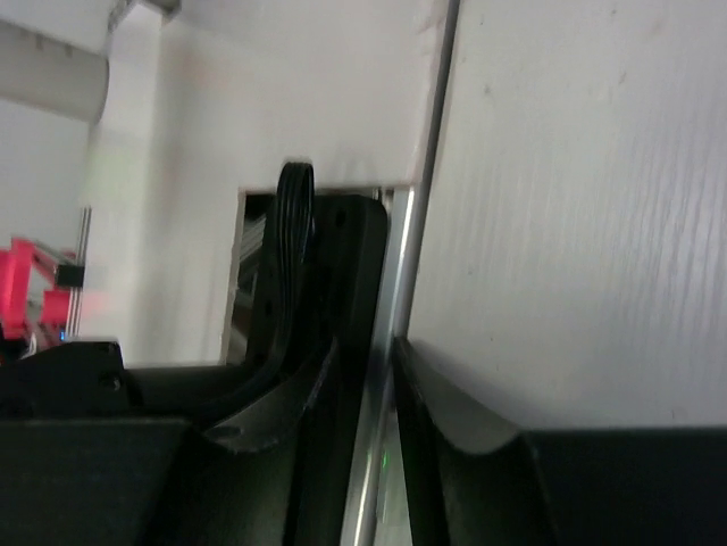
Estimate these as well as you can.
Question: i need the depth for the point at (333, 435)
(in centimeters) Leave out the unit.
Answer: 12.2

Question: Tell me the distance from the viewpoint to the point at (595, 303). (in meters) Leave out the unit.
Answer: 0.105

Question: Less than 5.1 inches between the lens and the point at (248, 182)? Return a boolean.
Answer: False

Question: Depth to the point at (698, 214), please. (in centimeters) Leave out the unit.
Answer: 9.1

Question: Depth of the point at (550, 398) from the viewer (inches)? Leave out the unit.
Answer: 4.4

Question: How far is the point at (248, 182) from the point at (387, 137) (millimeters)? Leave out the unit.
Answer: 103

